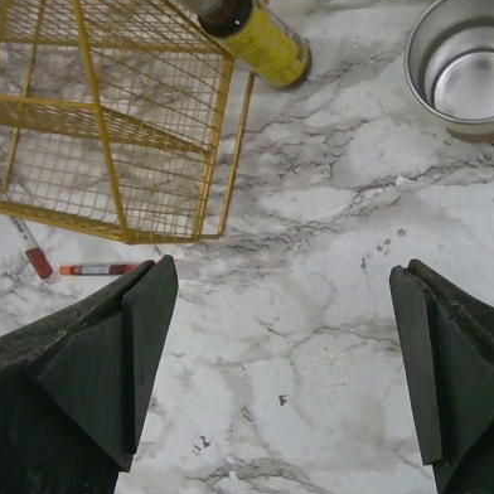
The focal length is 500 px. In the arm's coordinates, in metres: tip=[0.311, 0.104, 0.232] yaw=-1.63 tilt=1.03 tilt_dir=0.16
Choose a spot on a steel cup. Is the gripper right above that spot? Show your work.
Steel cup: at (480, 59)
Going straight down, the gripper lands at: (405, 270)
Error right in the picture ≈ 0.060 m
Error up in the picture ≈ 0.144 m
Picture right, in the arm's axes = (cos(yaw), sin(yaw)) = (cos(-1.63), sin(-1.63)) = (-0.059, -0.998)
Picture up, in the arm's axes = (-sin(yaw), cos(yaw)) = (0.998, -0.059)
Move = error right × picture right + error up × picture up = 0.060 × (-0.059, -0.998) + 0.144 × (0.998, -0.059) = (0.140, -0.068) m
Target = tip + move = (0.311, 0.104) + (0.140, -0.068) = (0.451, 0.036) m
Distance to move = √(0.140² + (-0.068)²) = 0.156 m
Lined up (within 0.02 m)? 0.156 ≥ 0.02, so no
